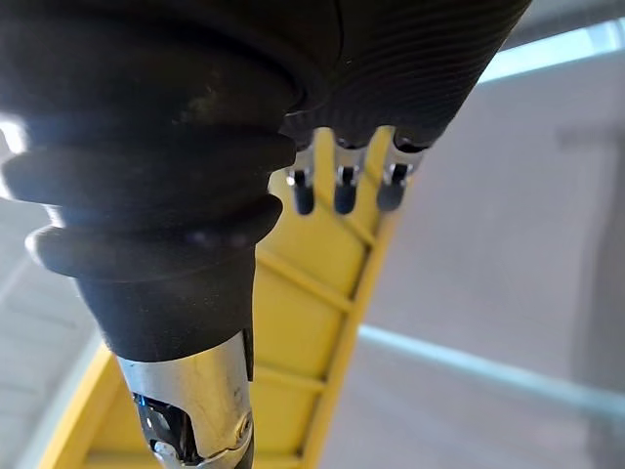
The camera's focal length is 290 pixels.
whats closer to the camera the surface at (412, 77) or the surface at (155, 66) surface at (155, 66)
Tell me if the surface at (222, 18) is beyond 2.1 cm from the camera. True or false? True.
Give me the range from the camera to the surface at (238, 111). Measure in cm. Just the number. 5.6
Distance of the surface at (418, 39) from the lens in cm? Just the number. 6.7
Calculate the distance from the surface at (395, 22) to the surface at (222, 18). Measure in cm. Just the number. 3.7
